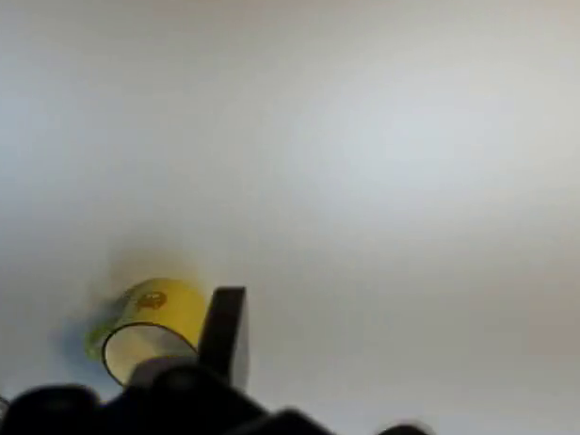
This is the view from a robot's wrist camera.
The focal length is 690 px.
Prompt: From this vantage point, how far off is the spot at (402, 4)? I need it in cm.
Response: ~55.3 cm

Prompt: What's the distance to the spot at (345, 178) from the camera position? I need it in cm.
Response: ~64.0 cm

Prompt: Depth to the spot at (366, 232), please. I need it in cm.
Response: ~66.8 cm

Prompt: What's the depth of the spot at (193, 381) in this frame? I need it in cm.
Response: ~11.5 cm

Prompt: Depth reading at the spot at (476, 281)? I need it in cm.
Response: ~69.1 cm

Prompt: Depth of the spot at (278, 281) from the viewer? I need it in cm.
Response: ~71.0 cm

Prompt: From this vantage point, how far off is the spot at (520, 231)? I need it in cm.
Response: ~65.5 cm

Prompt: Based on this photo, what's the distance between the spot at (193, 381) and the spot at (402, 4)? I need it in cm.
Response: ~49.2 cm

